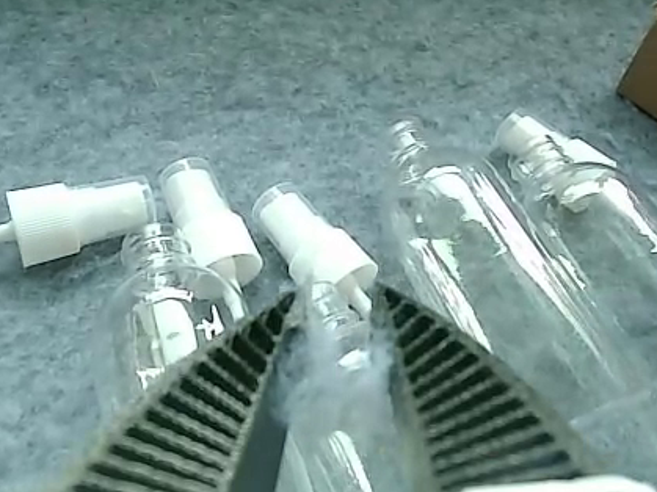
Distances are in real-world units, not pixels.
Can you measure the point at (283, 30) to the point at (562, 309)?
16.4 centimetres.
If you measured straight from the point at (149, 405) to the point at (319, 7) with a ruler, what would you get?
25.1 centimetres.
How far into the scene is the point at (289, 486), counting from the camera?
19.0 centimetres.
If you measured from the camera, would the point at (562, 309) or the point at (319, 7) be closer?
The point at (562, 309).
